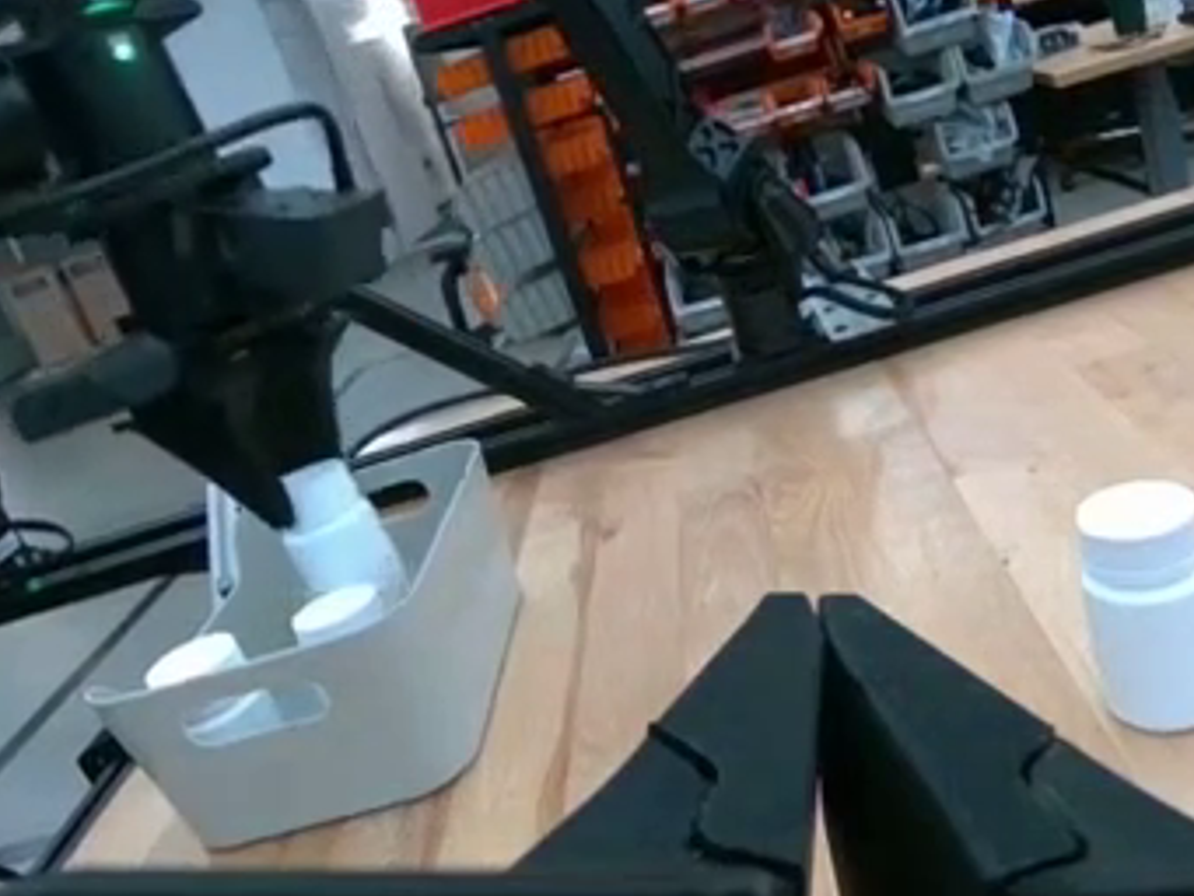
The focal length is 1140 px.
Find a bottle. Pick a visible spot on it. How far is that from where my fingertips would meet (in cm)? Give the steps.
Where the fingertips would meet: at (803, 635), depth ~ 10.9 cm
Bottle: at (1146, 554), depth ~ 33.7 cm
Forward = object depth - fingertip depth = 33.7 - 10.9 = 22.8 cm
Right of the fingertips ~ 12.5 cm
Down from the fingertips ~ 1.5 cm
Distance = sqrt(forward**2 + right**2 + down**2) = sqrt(22.8**2 + 12.5**2 + 1.5**2) = 26.0 cm
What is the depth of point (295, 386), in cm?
47.9
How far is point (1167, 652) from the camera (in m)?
0.348
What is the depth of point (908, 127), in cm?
258.9
